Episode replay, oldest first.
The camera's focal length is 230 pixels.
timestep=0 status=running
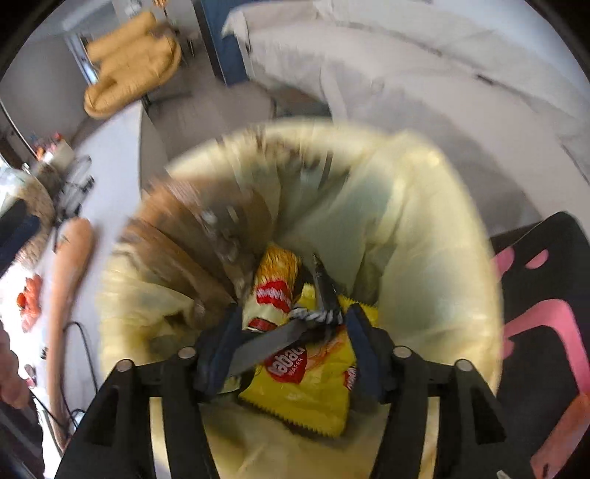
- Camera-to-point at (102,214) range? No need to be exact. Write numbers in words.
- thirty-two centimetres
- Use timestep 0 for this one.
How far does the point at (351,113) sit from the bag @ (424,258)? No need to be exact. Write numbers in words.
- sixty-six centimetres
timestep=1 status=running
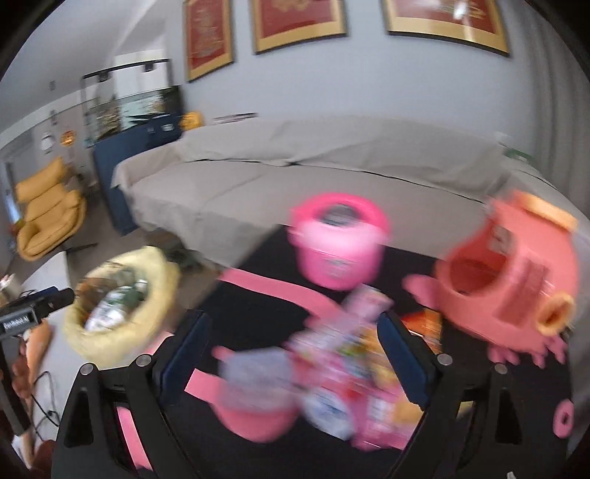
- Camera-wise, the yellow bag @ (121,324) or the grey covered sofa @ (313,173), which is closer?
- the yellow bag
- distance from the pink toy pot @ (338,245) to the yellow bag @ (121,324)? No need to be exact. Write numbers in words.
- thirty-one centimetres
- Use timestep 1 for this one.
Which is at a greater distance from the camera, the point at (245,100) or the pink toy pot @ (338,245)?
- the point at (245,100)
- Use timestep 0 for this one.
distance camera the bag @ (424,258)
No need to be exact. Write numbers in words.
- eleven centimetres
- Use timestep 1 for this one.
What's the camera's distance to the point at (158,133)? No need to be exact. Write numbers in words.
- one hundred forty-nine centimetres
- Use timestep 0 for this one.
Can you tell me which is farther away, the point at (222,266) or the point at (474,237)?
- the point at (222,266)
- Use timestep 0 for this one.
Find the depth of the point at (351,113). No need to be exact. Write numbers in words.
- sixty centimetres
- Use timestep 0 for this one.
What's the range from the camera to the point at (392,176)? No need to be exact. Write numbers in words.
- eleven centimetres
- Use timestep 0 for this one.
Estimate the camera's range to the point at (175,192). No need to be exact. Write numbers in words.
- thirteen centimetres
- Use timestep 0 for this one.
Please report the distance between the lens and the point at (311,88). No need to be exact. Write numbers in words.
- sixty-nine centimetres
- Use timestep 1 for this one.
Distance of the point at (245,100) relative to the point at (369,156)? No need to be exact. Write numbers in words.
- one hundred ten centimetres
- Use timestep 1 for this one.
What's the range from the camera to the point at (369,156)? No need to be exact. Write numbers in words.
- ninety-three centimetres
